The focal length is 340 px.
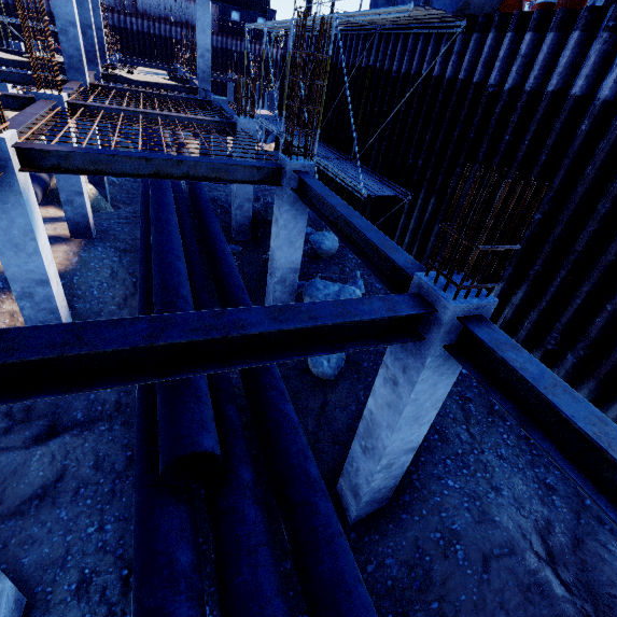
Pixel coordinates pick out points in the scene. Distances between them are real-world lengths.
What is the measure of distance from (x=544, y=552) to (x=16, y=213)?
31.5 feet

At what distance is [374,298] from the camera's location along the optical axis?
331 cm

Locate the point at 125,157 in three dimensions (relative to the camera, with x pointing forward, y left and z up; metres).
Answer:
(6.12, 3.18, 2.64)

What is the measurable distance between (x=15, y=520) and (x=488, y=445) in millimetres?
7830

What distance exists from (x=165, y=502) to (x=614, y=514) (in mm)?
4216

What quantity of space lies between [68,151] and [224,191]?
400 inches

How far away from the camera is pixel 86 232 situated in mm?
10963

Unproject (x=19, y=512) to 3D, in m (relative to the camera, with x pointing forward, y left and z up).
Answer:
(5.58, 4.53, -3.20)

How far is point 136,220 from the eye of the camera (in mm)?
12802

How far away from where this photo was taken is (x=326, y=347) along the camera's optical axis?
10.4 feet

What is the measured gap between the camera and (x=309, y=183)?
6.33 m

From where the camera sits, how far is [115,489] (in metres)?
5.89

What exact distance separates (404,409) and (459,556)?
2652mm

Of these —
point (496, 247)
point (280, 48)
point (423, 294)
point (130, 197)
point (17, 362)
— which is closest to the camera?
point (17, 362)

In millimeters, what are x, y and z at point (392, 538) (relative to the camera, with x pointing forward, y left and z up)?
(5292, -1309, -3558)

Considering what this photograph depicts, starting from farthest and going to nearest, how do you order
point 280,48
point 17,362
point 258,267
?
point 280,48, point 258,267, point 17,362

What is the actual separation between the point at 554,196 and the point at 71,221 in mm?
12569

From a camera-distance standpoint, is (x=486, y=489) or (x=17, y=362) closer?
(x=17, y=362)

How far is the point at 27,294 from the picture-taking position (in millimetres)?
6627

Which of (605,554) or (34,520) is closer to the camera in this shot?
(605,554)

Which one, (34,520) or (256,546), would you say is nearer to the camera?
(256,546)

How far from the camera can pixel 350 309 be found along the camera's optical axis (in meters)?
3.10

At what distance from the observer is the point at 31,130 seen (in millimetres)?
6711
